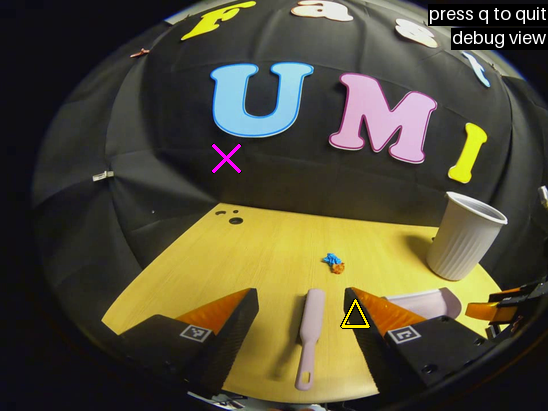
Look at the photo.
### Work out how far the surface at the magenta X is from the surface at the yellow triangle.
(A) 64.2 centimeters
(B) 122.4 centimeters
(A)

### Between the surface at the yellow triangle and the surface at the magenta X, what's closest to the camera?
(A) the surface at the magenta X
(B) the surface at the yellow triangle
(B)

